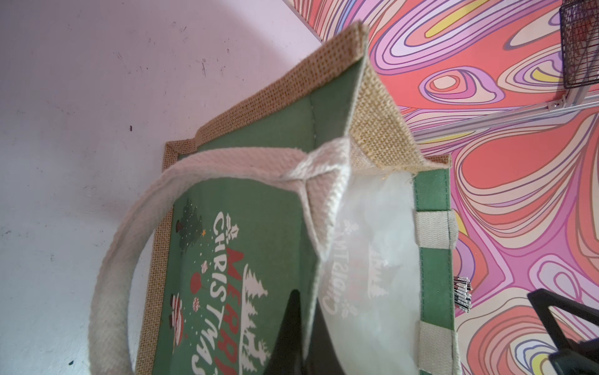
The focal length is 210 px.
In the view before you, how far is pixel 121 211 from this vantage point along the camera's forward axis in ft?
0.681

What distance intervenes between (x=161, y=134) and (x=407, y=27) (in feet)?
1.838

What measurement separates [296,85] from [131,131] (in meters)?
0.221

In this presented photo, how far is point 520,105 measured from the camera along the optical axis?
644mm

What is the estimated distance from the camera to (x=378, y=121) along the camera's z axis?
4.38 inches

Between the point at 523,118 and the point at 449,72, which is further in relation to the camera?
the point at 523,118

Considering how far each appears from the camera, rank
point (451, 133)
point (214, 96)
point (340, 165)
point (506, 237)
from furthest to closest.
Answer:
point (451, 133) > point (506, 237) > point (214, 96) > point (340, 165)

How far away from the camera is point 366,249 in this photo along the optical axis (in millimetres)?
243

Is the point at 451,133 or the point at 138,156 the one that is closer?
the point at 138,156

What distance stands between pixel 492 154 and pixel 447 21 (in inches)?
18.40

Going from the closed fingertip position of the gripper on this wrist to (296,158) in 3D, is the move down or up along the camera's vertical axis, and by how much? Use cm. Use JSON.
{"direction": "up", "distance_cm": 5.9}

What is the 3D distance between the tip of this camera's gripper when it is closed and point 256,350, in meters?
0.036

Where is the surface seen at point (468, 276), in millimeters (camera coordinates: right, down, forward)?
(559, 283, 689)

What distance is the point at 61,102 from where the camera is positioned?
0.603 ft

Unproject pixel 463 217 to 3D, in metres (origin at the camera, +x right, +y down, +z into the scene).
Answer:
(0.572, 0.109, 0.727)

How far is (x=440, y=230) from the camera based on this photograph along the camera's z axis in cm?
22.0

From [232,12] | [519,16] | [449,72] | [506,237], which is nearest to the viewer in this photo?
[232,12]

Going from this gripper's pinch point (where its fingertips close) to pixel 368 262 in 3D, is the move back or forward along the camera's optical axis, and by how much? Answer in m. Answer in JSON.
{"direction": "forward", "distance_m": 0.148}

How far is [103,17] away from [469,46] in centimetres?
69.3

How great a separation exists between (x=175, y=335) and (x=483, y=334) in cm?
86.9

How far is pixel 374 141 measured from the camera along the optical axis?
5.28 inches

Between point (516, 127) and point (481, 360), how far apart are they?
2.241 ft

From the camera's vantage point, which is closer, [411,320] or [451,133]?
[411,320]

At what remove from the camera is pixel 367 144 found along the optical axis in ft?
0.453

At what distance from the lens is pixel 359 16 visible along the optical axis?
0.472 m

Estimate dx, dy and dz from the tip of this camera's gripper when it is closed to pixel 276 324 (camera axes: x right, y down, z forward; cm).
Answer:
(-1.1, 1.1, 0.3)

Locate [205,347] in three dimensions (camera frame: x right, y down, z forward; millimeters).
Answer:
(-61, 98, 134)
